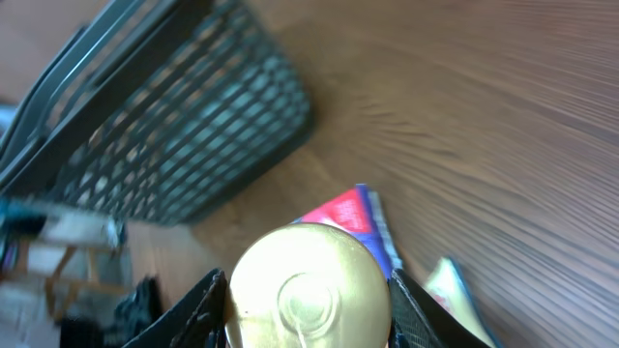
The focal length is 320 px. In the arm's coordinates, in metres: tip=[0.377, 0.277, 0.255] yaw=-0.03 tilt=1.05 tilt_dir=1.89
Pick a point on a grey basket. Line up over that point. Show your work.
Grey basket: at (164, 110)
Going straight down, the gripper lands at: (306, 287)
Gap right in the picture ≈ -0.235 m
Gap up in the picture ≈ 0.226 m
Picture right, in the arm's axes = (cos(yaw), sin(yaw)) = (cos(-0.03), sin(-0.03)) = (1.000, -0.030)
Picture up, in the arm's axes = (-sin(yaw), cos(yaw)) = (0.030, 1.000)
Move = gap right * picture right + gap up * picture up = -0.235 * (1.000, -0.030) + 0.226 * (0.030, 1.000) = (-0.228, 0.233) m
New position = tip + move = (0.377, 0.277) + (-0.228, 0.233) = (0.149, 0.510) m
Distance to move = sqrt((-0.228)^2 + 0.233^2) = 0.326 m
Lined up to begin with (within 0.02 m)? 0.326 >= 0.02, so no
